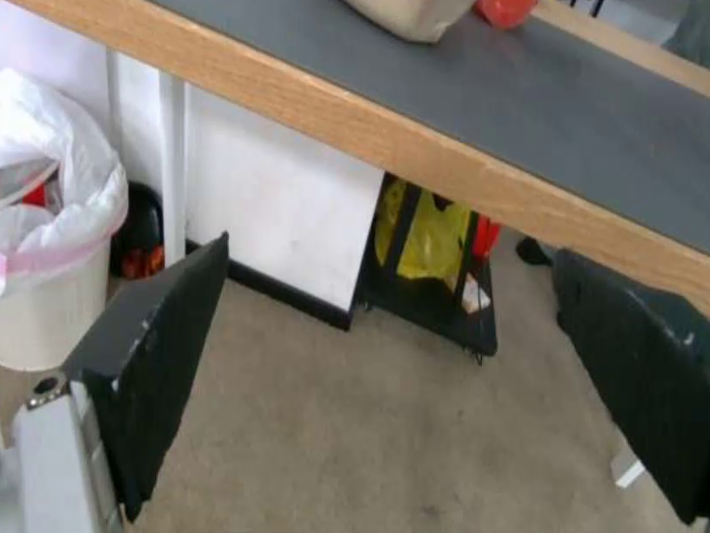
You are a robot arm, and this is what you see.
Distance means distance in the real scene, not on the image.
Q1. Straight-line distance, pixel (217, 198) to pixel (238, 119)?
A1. 7.3 inches

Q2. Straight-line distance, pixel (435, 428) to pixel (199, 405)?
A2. 22.9 inches

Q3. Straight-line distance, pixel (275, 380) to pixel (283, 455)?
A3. 6.3 inches

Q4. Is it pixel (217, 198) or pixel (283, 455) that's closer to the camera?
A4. Pixel (283, 455)

